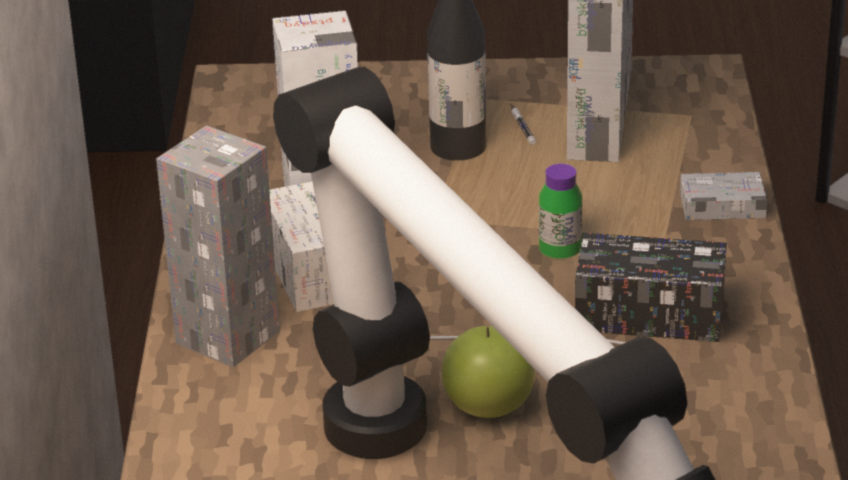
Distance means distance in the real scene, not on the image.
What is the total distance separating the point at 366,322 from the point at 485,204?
0.430m

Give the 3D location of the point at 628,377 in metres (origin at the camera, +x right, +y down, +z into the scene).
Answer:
(0.146, 0.098, 1.624)

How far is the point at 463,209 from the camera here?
5.806ft

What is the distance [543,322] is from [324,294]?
53.3 centimetres

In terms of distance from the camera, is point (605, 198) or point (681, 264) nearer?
point (681, 264)

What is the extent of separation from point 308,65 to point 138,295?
134.1 centimetres

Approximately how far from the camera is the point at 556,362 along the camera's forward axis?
65.37 inches

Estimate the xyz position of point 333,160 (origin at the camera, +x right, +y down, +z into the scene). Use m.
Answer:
(-0.074, -0.065, 1.857)

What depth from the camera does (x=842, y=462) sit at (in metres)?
3.085

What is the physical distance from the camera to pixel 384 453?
78.02 inches

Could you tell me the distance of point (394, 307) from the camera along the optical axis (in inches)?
76.61

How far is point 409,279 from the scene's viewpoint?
7.289 feet

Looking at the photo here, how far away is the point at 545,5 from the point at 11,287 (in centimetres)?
216.2

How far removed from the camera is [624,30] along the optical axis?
7.746 ft

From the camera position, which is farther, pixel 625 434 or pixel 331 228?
pixel 331 228

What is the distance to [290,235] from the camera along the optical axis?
2.167m
